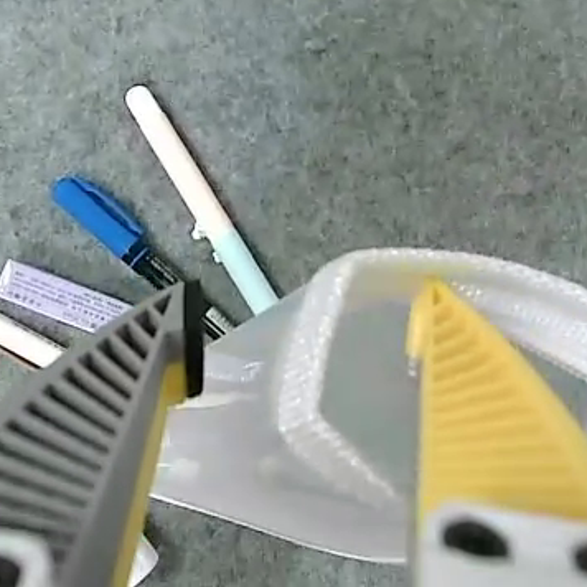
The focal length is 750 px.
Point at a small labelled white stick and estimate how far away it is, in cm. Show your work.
Position in the image: (60, 294)
Edges: (53, 319), (68, 280)
Size in pixels = √((68 − 53)² + (319 − 280)²) = 42 px
True size ≈ 1.6 cm
Distance from the camera = focal length × true size ÷ size in pixels = 750 × 1.6 ÷ 42 = 28.6 cm
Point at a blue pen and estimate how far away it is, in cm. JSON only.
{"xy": [108, 220], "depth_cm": 29.6}
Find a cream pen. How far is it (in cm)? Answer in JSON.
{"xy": [9, 332], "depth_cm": 29.4}
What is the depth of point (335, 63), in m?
0.315
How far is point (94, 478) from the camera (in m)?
0.086
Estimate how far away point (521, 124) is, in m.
0.317
